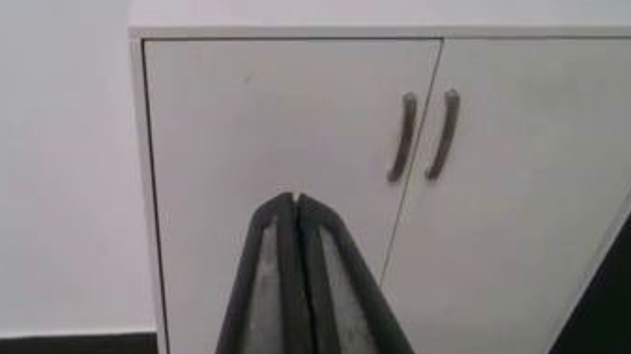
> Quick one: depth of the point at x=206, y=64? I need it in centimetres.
48.4 centimetres.
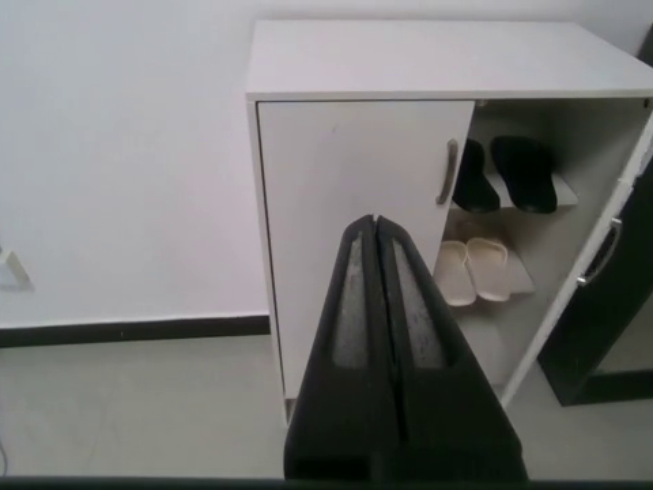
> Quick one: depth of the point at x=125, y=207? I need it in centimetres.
86.7 centimetres.
